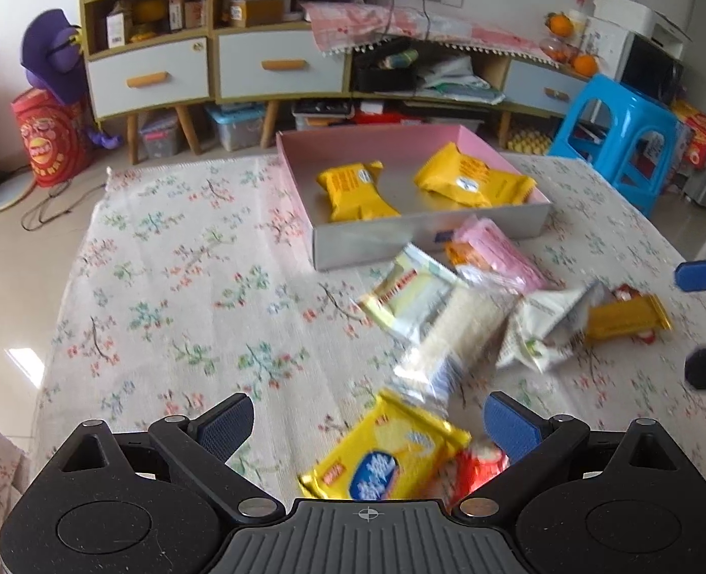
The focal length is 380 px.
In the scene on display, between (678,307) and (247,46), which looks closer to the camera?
(678,307)

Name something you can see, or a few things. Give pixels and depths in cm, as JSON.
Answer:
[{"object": "flowered tablecloth", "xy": [177, 280], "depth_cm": 30.3}, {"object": "gold bar", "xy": [625, 318], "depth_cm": 26.1}, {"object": "pink packet", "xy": [501, 257], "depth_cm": 28.7}, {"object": "pink box", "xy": [420, 242], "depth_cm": 33.3}, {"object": "yellow packet", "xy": [387, 465], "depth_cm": 18.9}, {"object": "red packet", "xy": [483, 465], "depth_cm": 19.2}]

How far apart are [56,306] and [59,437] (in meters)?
0.671

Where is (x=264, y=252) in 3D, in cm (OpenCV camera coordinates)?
(-8.0, -3.1, 33.5)

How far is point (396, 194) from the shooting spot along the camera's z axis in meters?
0.413

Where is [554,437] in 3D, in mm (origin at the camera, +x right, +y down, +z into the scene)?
(50, 37, 79)

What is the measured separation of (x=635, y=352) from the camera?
0.280 meters

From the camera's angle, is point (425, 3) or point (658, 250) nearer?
point (658, 250)

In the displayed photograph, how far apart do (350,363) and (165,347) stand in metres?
0.139

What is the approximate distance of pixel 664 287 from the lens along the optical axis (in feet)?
1.179

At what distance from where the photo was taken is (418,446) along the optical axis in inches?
7.93

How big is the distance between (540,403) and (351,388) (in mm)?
138

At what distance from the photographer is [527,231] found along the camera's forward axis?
371 millimetres

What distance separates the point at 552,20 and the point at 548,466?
1692mm

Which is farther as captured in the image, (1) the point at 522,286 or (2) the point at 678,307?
(2) the point at 678,307

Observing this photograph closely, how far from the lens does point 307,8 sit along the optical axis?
0.885 meters

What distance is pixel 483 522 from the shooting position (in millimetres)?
52

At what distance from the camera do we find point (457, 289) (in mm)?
278
